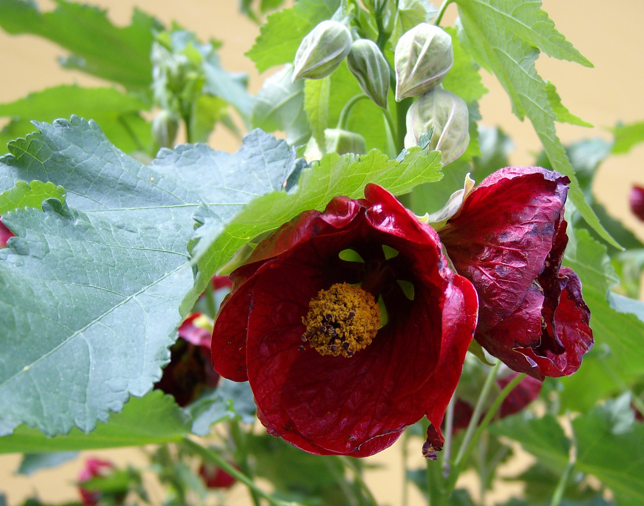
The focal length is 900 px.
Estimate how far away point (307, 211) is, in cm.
18.0
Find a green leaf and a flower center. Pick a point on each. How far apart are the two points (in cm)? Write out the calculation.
Green leaf: at (308, 198), depth: about 17.8 cm
Flower center: at (341, 320), depth: about 19.0 cm
Gap across the image: about 2.6 cm
Depth gap = 19.0 - 17.8 = 1.2 cm
Straight-line distance = sqrt(gap across the image^2 + depth gap^2) = sqrt(2.6^2 + 1.2^2) = 2.9 cm
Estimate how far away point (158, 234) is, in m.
0.198
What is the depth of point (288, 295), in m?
0.193
